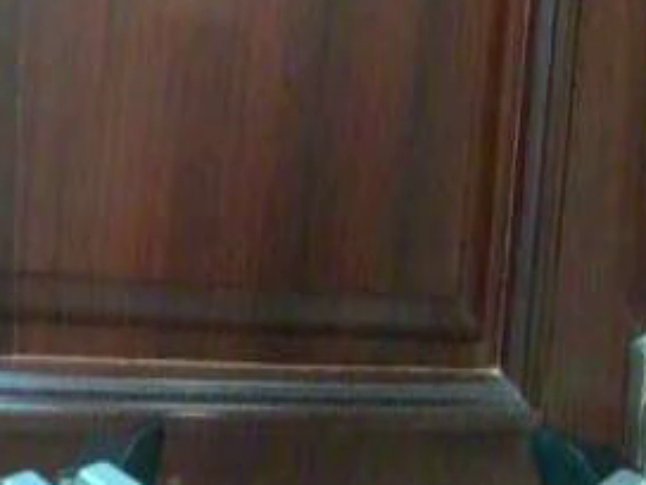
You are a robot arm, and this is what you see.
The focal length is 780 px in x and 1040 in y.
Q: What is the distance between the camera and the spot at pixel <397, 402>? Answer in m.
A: 0.338 m
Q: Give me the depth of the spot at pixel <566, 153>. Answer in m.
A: 0.344 m
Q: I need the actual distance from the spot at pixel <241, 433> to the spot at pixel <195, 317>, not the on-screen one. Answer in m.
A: 0.041 m
